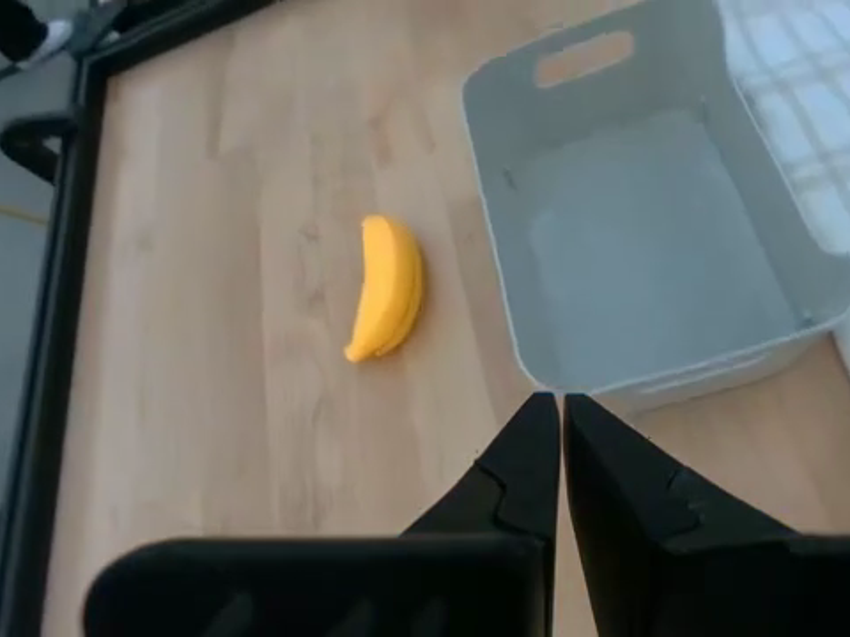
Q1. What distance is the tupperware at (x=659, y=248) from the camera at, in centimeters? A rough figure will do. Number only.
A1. 32

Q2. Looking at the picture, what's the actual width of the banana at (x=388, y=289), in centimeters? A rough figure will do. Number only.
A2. 4

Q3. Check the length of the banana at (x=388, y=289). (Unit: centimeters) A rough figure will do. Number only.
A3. 8

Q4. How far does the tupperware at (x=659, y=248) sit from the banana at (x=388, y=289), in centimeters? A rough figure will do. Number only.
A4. 15

